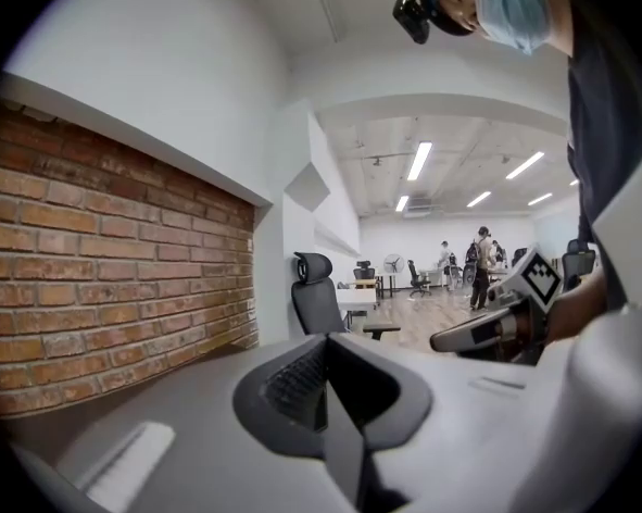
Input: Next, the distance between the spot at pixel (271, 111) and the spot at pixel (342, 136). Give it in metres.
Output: 1.831
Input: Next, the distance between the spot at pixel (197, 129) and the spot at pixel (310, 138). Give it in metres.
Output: 0.576
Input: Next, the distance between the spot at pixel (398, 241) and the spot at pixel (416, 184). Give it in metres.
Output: 1.771
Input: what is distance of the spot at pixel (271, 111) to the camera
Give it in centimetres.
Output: 77.9
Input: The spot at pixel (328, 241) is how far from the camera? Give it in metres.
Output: 2.386
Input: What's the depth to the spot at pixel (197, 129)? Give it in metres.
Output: 0.371
